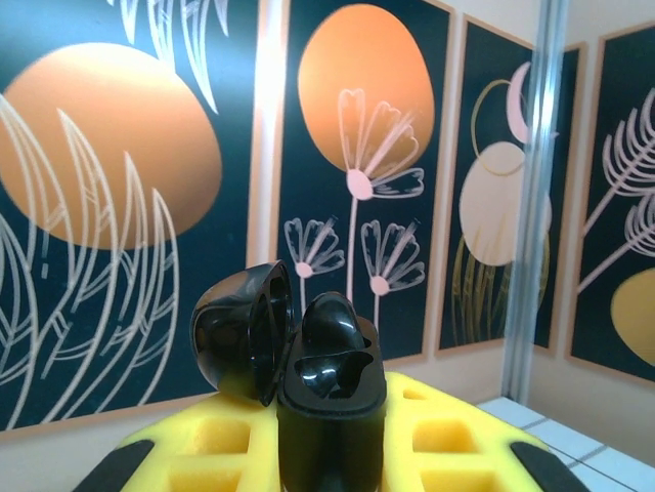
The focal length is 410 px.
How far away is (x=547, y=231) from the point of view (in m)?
0.845

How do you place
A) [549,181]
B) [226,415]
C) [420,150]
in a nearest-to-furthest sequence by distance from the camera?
1. [226,415]
2. [420,150]
3. [549,181]

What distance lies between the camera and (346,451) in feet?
0.216

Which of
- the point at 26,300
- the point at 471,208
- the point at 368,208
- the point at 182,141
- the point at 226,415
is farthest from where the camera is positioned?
the point at 471,208

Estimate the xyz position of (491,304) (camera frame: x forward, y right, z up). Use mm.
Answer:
(848, 350, -119)

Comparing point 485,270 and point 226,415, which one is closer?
point 226,415

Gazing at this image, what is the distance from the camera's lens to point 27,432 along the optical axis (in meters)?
0.439

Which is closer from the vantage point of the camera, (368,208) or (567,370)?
(368,208)

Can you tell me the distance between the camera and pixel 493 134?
795mm

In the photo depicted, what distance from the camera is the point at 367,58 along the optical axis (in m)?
0.620

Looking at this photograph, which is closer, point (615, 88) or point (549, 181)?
point (615, 88)

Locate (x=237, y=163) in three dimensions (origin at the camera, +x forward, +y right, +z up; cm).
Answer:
(53.1, -11.5, 11.1)

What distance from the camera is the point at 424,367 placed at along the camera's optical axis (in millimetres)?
760

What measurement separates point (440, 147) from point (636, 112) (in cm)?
35.1

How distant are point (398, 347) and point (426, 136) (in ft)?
1.225

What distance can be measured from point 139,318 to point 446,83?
0.621 m

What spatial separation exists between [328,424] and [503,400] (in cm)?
90.0

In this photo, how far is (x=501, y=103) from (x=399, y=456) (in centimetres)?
87.2

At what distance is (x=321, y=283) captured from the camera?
61.9 cm

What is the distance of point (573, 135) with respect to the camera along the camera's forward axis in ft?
2.621

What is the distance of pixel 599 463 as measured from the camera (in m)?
0.624

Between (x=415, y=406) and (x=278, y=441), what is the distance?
1.00 inches

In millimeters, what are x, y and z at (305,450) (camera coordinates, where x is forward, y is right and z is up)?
(67, -3, -34)
